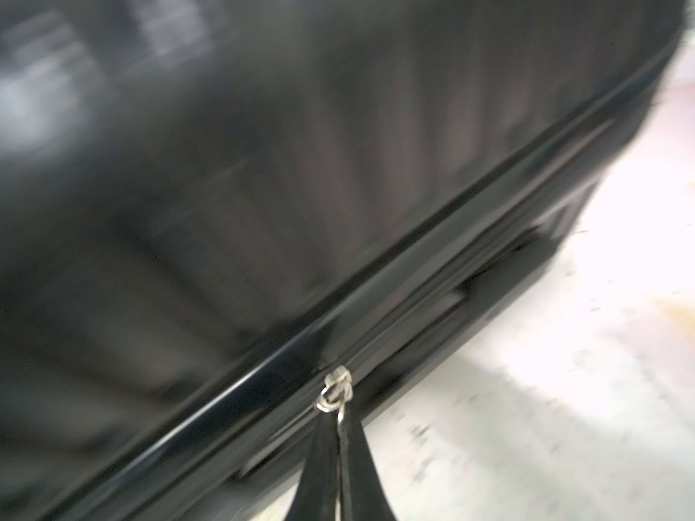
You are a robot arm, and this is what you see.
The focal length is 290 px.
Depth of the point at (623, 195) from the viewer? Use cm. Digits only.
23.6
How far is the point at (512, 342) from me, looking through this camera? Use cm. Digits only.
19.4
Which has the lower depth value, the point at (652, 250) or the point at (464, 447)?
point at (464, 447)
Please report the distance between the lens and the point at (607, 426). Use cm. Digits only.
16.0
